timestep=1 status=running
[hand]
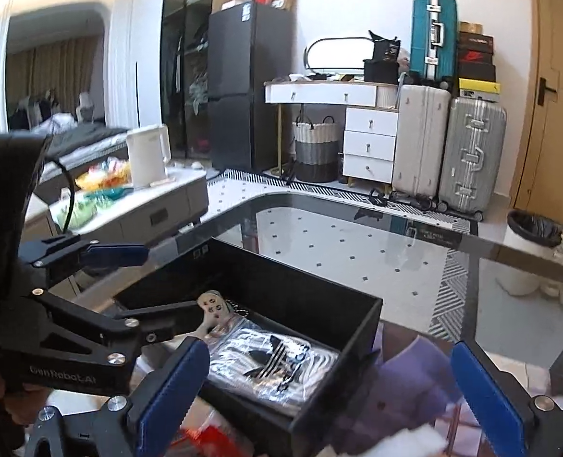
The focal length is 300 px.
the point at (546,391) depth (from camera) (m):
0.15
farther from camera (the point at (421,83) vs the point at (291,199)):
point at (421,83)
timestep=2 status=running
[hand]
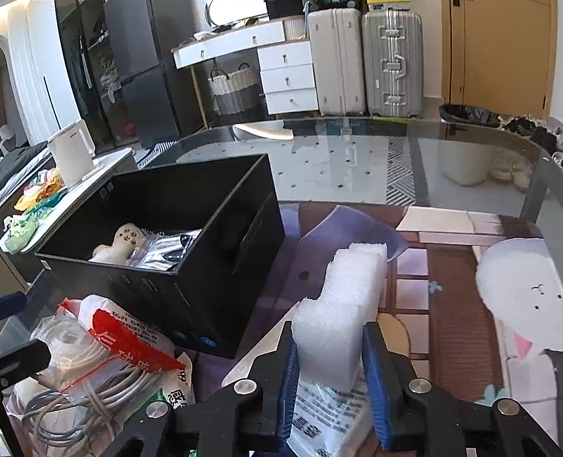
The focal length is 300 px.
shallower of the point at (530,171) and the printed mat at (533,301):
printed mat at (533,301)
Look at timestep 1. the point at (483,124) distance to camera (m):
1.28
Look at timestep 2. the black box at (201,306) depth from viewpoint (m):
0.14
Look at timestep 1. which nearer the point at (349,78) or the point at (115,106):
point at (349,78)
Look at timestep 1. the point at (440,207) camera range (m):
1.61
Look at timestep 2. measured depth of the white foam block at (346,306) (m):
0.11
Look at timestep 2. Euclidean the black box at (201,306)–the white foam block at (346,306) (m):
0.07
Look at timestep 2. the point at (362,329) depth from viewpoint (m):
0.10
